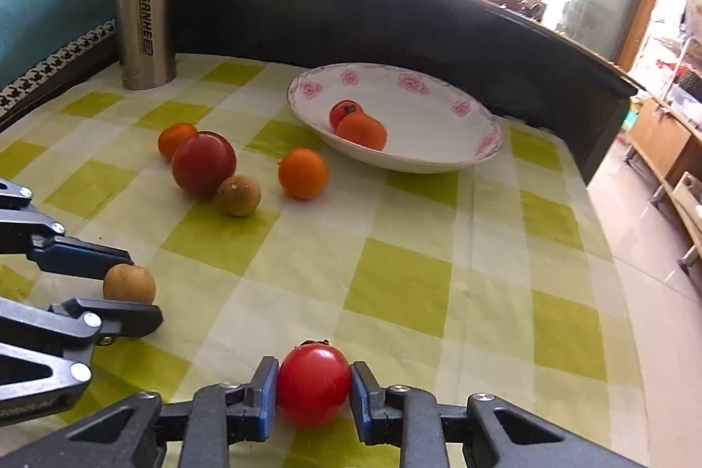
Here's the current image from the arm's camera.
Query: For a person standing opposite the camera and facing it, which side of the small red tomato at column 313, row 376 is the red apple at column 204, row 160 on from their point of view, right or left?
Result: right
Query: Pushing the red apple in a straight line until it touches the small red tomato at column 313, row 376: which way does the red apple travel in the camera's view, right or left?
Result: right
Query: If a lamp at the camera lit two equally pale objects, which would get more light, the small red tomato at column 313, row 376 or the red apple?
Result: the small red tomato
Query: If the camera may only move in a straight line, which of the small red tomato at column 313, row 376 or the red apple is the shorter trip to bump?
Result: the small red tomato
